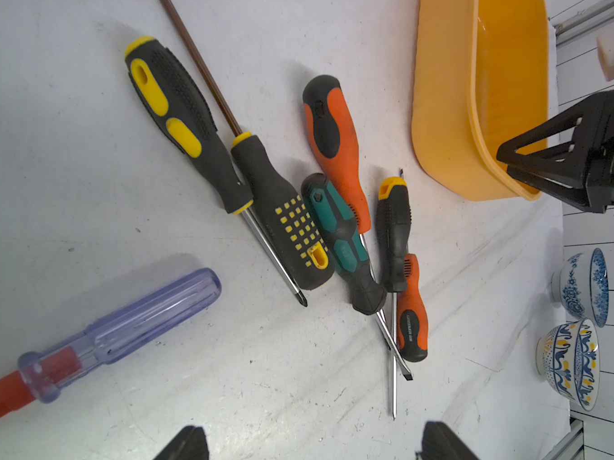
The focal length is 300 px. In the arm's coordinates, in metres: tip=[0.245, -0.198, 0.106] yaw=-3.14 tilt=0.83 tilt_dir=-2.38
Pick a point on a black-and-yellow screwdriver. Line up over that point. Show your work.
Black-and-yellow screwdriver: at (169, 93)
Spot straight below the gripper: (200, 370)
Gap right in the image ≈ -0.026 m
Gap up in the image ≈ 0.125 m
Image right, in the arm's axes = (cos(yaw), sin(yaw)) = (cos(-3.14), sin(-3.14)) = (-1.000, -0.002)
Image up, in the arm's axes = (-sin(yaw), cos(yaw)) = (0.002, -1.000)
Move = gap right · image right + gap up · image up = -0.026 · (-1.000, -0.002) + 0.125 · (0.002, -1.000) = (0.026, -0.125) m
Goal = tip + move = (0.245, -0.198) + (0.026, -0.125) = (0.271, -0.323) m
Distance to move = √(0.026² + (-0.125)²) = 0.128 m
Lined up before the move (within 0.02 m)? 0.128 ≥ 0.02, so no
